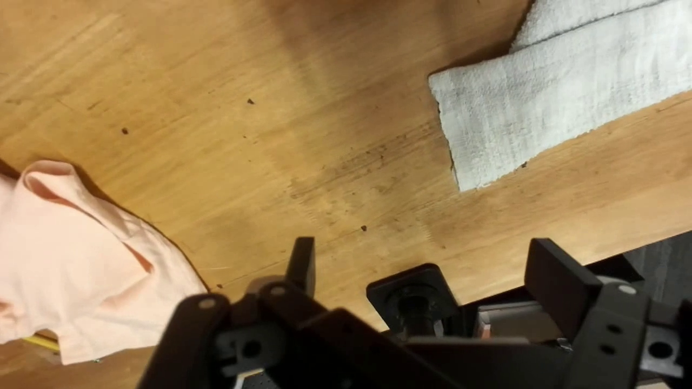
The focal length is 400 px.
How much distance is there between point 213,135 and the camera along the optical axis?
0.285 metres

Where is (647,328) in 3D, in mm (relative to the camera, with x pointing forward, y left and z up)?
(97, -74, -32)

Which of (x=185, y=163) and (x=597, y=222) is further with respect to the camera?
(x=597, y=222)

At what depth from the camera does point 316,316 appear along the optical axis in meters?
0.097

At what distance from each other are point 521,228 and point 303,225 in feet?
0.639

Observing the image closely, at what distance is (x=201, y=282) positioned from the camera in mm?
374

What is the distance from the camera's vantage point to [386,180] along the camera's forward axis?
1.035ft

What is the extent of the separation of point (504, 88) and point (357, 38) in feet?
0.331

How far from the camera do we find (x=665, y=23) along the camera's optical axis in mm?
241

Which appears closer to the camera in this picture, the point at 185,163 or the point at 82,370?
the point at 185,163

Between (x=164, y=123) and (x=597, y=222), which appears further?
(x=597, y=222)

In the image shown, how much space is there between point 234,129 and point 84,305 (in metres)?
0.212

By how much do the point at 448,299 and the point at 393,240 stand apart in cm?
9.4

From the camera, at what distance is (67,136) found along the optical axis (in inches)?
11.06

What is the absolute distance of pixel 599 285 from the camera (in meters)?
0.122

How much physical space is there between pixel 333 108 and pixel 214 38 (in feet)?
0.282

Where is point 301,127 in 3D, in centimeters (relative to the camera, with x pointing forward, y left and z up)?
(28.3, 3.3, 5.0)

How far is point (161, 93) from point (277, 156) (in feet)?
0.287

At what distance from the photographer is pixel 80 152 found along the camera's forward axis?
28.9 cm

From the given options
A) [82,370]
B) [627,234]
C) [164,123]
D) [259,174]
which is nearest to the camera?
[164,123]

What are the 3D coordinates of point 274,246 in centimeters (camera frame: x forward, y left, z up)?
(35.5, 6.5, -4.4)

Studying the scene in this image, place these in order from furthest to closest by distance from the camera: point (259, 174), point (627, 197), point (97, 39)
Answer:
point (627, 197)
point (259, 174)
point (97, 39)

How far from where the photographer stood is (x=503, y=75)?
25.3cm
